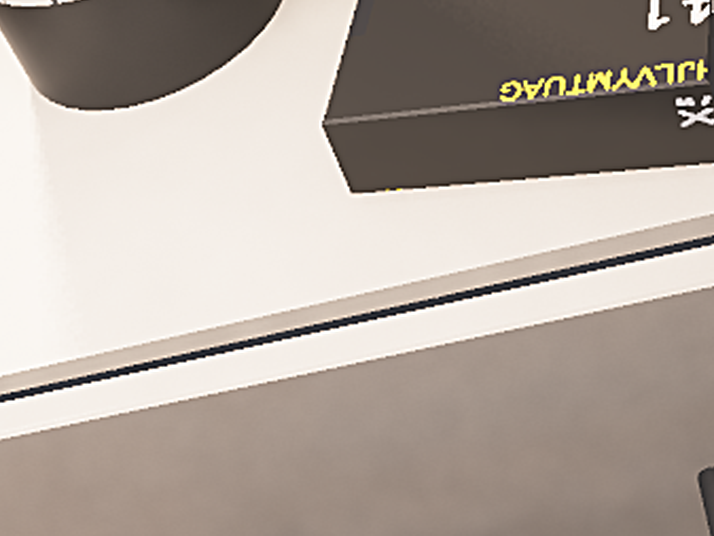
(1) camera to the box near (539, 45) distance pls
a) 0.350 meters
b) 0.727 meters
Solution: a
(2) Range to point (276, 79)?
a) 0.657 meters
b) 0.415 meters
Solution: b
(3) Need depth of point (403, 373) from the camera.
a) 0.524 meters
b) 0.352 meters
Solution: b
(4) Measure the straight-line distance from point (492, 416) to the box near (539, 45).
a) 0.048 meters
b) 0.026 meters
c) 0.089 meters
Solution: c
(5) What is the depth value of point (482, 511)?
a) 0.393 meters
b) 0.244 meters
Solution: a
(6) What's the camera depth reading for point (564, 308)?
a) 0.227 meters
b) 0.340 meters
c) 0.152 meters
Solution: b
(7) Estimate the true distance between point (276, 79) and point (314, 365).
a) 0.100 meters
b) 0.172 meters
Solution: a
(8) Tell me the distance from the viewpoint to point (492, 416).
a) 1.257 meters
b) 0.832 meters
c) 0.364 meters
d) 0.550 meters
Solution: c
